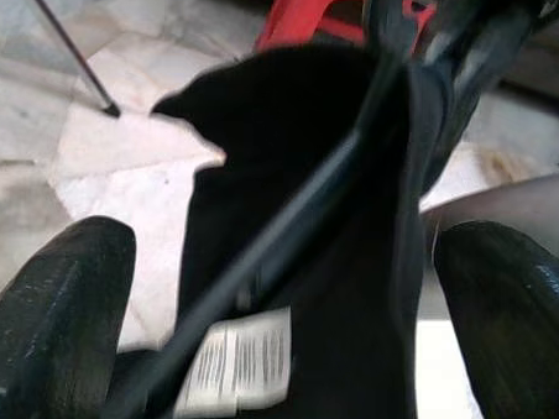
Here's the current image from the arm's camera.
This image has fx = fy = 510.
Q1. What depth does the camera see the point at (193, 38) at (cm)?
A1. That's 114.3 cm.

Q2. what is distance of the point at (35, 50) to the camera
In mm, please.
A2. Maybe 986 mm.

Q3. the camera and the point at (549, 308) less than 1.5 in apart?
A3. No

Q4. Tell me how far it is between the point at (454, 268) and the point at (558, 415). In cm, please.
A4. Estimated: 3.5 cm.

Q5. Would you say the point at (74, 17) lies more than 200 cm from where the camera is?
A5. No

